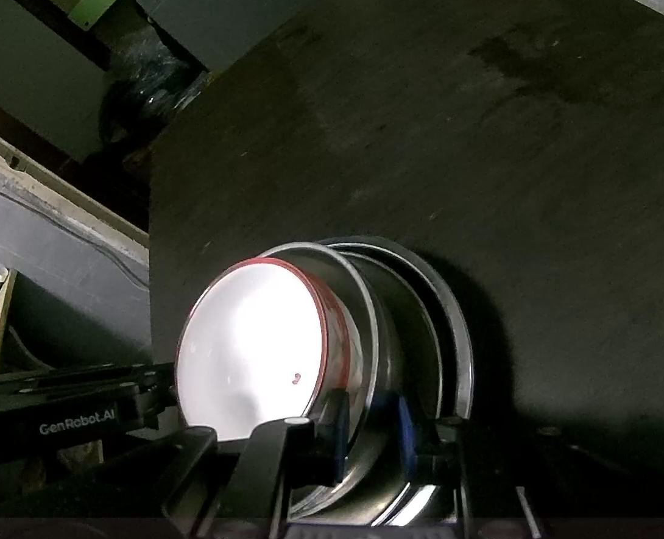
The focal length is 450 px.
<question>Give me the range from the camera to the surface at (588, 416).</question>
<answer>16.6 cm</answer>
<question>How much farther off is the surface at (13, 251) than the surface at (641, 53)?</question>
<answer>67.3 cm</answer>
<question>More than 33 cm between the camera and the surface at (289, 69)? Reply YES or NO.</question>
<answer>YES</answer>
<question>The surface at (641, 53) is how far from the surface at (529, 151)?</question>
<answer>11.8 cm</answer>
<question>How far does the surface at (524, 287) lie from the point of view of this shot?</question>
<answer>21.2 cm</answer>
<question>What's the distance to the surface at (64, 119) from the camera position?</question>
<answer>169.1 cm</answer>
<question>Determine the distance from the surface at (289, 69) to the surface at (588, 416).</question>
<answer>44.7 cm</answer>
<question>Need depth of the surface at (529, 151) from the camera.</question>
<answer>24.5 cm</answer>
